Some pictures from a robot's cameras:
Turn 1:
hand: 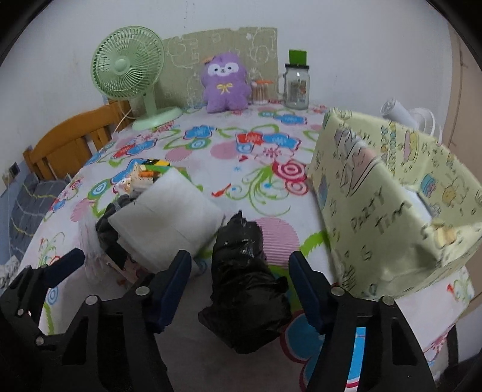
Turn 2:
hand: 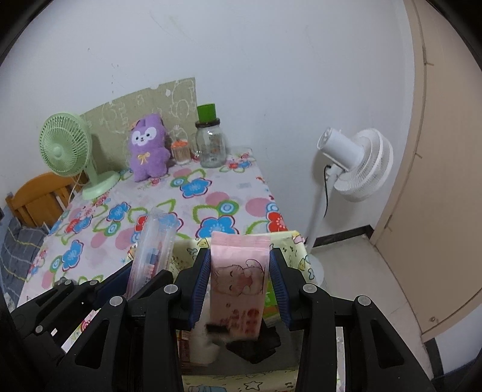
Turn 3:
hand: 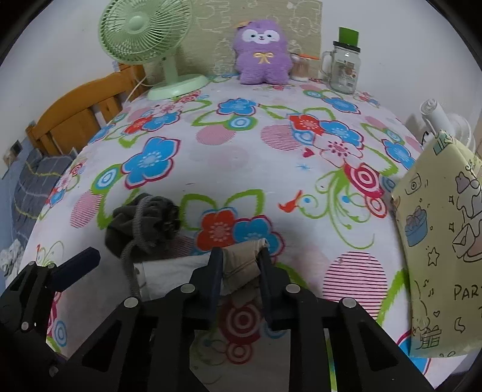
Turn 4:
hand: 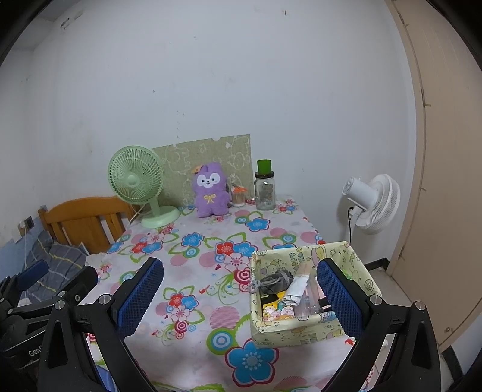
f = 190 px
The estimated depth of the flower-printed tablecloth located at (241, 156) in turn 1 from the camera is 27.8 centimetres.
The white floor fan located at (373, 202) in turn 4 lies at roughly 65.1 centimetres from the camera.
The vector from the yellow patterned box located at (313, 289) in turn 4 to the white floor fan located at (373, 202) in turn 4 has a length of 61.5 centimetres.
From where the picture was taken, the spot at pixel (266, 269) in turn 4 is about 34.1 centimetres away.
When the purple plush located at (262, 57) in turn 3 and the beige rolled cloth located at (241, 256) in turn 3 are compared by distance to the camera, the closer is the beige rolled cloth.
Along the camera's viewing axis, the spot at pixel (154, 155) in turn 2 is 50.5 centimetres out.
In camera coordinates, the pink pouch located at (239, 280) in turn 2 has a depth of 11.9 centimetres.
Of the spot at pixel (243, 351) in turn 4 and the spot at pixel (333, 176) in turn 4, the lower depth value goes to the spot at pixel (243, 351) in turn 4.
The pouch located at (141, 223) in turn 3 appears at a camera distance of 10.9 centimetres.
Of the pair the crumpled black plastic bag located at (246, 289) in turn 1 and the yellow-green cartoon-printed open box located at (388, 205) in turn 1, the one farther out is the crumpled black plastic bag.
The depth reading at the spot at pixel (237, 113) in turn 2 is 58.5 centimetres.
